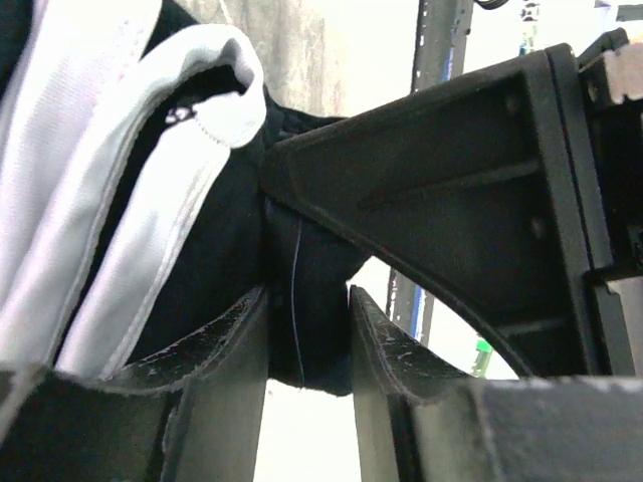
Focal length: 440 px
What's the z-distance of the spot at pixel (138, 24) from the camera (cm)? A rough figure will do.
The depth is 8 cm.

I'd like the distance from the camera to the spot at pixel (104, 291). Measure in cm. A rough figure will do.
I'd estimate 9 cm.

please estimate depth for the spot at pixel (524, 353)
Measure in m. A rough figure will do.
0.11 m or so.

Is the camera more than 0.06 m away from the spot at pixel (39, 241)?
Yes.

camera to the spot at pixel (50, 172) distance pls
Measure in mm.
It's roughly 79 mm from the lens.

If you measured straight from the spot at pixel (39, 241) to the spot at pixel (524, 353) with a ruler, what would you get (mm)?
Around 110 mm.

